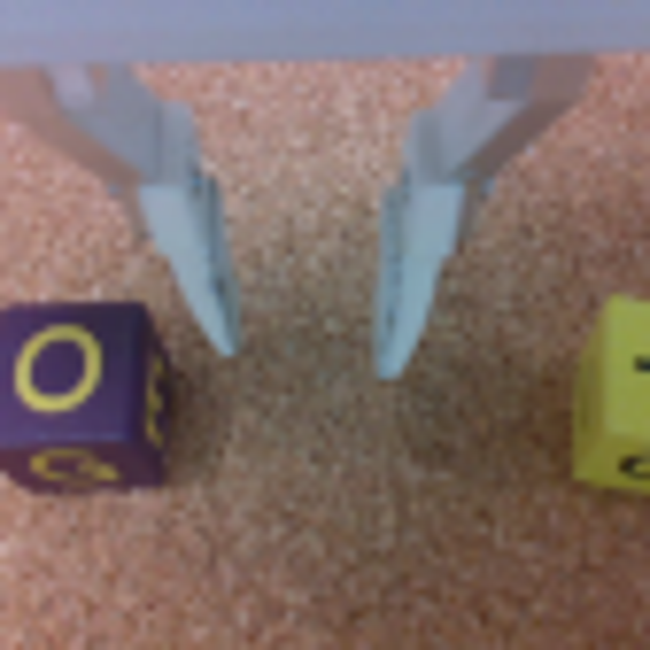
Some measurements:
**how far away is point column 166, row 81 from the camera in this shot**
approximately 10.8 in

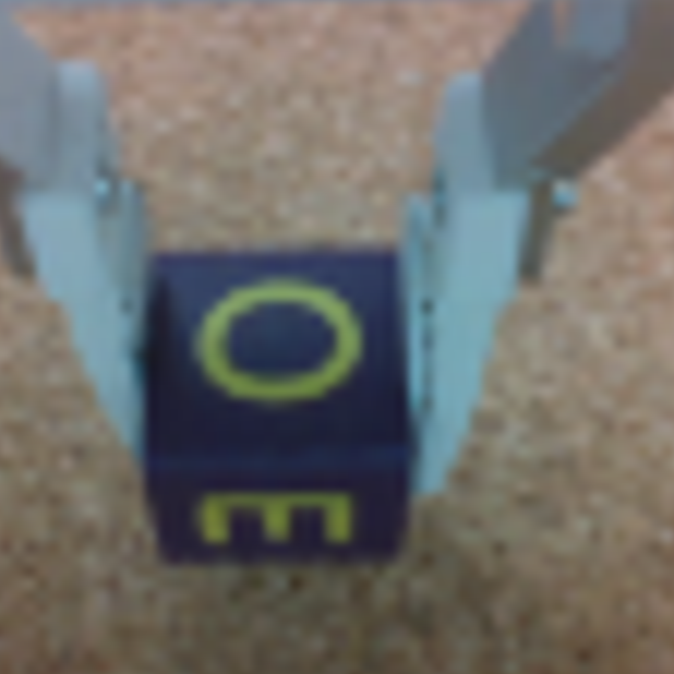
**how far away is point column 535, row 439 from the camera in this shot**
approximately 9.0 in

